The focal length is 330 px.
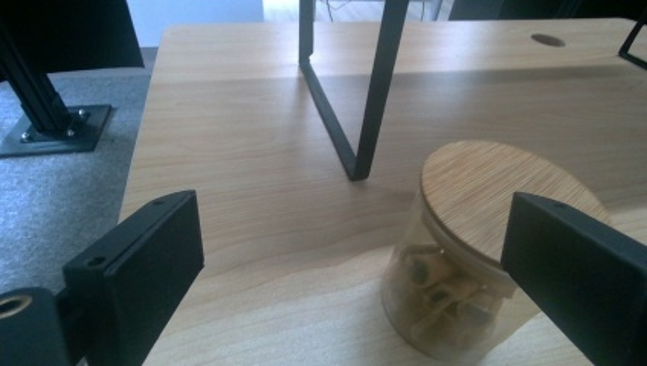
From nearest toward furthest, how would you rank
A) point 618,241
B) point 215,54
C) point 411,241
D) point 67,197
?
point 618,241 → point 411,241 → point 215,54 → point 67,197

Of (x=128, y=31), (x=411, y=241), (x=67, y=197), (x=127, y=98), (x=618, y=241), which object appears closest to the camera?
(x=618, y=241)

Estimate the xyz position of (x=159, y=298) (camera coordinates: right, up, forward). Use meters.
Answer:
(-0.035, -0.025, 0.071)

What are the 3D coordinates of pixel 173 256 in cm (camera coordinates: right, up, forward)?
(-3.4, -1.7, 7.6)

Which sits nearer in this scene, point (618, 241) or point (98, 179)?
point (618, 241)

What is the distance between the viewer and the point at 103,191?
1.031m

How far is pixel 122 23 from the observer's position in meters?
1.176

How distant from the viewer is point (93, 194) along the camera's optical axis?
1019mm

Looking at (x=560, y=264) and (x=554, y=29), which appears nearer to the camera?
(x=560, y=264)

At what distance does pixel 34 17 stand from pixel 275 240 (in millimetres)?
1330

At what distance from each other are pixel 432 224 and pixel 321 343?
88 millimetres

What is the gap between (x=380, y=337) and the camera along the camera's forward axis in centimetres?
16.5

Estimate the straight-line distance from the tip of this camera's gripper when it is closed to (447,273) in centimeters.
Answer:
4.5

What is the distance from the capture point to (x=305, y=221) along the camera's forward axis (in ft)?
0.701

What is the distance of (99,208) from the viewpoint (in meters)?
0.982

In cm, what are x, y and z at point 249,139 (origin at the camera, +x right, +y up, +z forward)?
(-5.9, 3.5, 27.0)

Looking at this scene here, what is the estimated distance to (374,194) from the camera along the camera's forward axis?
0.773ft

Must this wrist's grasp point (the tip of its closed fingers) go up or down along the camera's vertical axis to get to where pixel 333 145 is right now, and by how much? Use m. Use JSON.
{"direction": "up", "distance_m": 0.037}

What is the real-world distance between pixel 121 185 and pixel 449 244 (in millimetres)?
1166

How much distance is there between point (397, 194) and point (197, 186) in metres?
0.141

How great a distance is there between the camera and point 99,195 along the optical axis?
40.05 inches

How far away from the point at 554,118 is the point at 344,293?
29.7 centimetres

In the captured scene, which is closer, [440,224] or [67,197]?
[440,224]

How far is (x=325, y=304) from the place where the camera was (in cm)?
17.6

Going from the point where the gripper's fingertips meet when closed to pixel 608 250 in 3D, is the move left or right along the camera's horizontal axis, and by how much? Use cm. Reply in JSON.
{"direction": "right", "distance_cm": 4.4}

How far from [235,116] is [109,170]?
1026 millimetres

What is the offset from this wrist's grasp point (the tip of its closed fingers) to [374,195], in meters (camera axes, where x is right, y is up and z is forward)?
(0.027, -0.003, 0.122)
